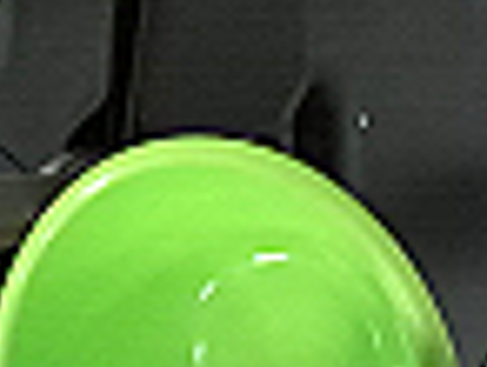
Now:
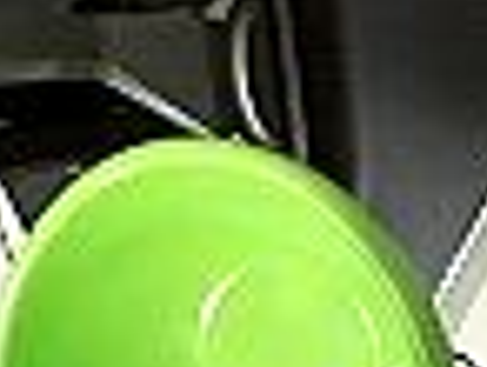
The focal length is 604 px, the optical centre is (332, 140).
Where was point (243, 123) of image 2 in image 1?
hidden
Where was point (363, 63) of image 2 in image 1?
hidden
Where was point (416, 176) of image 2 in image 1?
hidden
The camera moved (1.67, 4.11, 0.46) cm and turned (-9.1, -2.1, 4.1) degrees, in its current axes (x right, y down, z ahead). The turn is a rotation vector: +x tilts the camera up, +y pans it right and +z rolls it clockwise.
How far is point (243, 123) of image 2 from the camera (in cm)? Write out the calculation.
Match in image 1: hidden, so can't triangulate
Depth ≈ 37.7 cm
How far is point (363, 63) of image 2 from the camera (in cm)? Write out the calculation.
Match in image 1: hidden, so can't triangulate
Depth ≈ 41.9 cm
